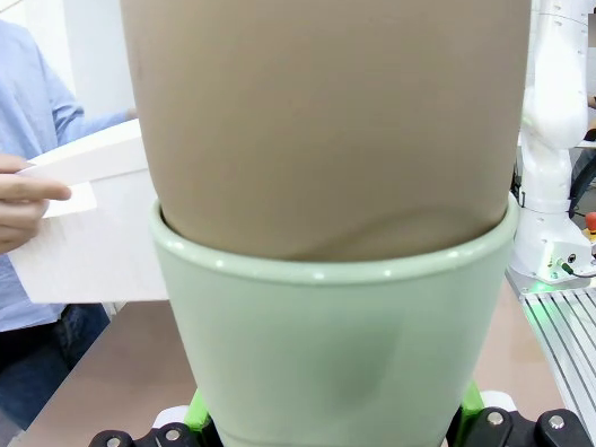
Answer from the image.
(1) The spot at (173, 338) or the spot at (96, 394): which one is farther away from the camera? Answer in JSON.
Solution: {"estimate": "spot at (173, 338)"}
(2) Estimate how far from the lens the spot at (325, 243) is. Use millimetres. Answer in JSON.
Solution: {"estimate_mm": 62}
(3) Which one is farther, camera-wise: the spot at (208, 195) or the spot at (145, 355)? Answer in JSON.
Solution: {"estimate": "spot at (145, 355)"}
